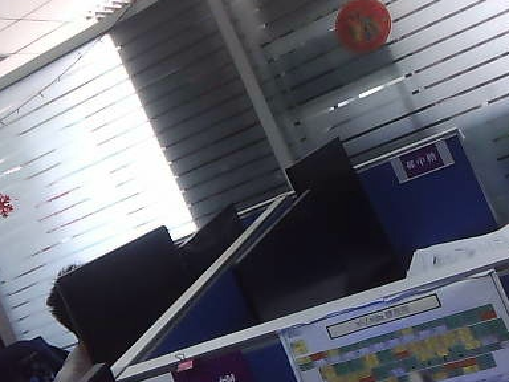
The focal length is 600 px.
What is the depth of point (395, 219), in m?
1.852
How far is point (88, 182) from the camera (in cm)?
223.1
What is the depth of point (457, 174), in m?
1.786
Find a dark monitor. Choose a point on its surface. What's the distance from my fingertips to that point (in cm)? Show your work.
Where the fingertips would meet: at (174, 381), depth ≈ 9.5 cm
Dark monitor: at (117, 293), depth ≈ 132.5 cm
Ahead = object depth - fingertip depth = 132.5 - 9.5 = 123.0 cm
Right of the fingertips ≈ -24.5 cm
Down from the fingertips ≈ 30.1 cm
Total distance = √(ahead² + right² + down²) = √(123.0² + (-24.5)² + 30.1²) = 129.0 cm
